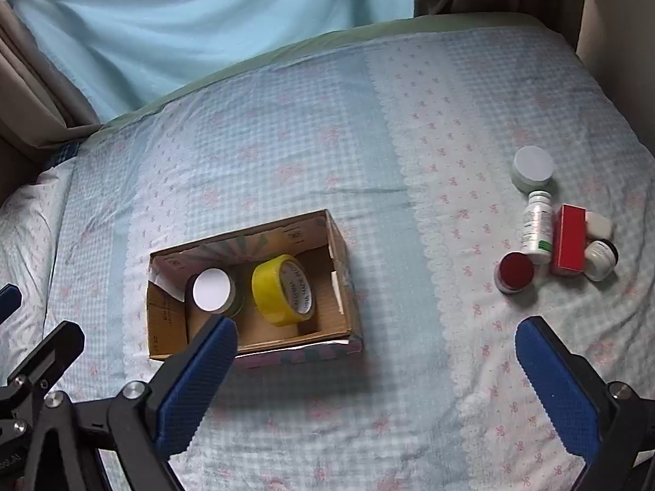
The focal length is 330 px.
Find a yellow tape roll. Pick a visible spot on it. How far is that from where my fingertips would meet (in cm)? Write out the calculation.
Where the fingertips would meet: pixel (376, 316), depth: about 12.9 cm
Yellow tape roll: pixel (285, 291), depth: about 43.1 cm
Forward = object depth - fingertip depth = 43.1 - 12.9 = 30.2 cm
Right of the fingertips: about -12.1 cm
Down from the fingertips: about 5.3 cm
Straight-line distance = sqrt(forward^2 + right^2 + down^2) = sqrt(30.2^2 + (-12.1)^2 + 5.3^2) = 33.0 cm
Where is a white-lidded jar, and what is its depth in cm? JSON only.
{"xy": [212, 289], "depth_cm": 45.7}
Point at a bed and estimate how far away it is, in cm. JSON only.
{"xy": [293, 137], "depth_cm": 62.1}
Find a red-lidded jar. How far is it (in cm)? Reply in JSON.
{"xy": [517, 272], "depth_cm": 42.7}
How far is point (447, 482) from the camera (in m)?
0.341
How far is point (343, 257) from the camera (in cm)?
45.7
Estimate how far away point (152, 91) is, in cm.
96.6
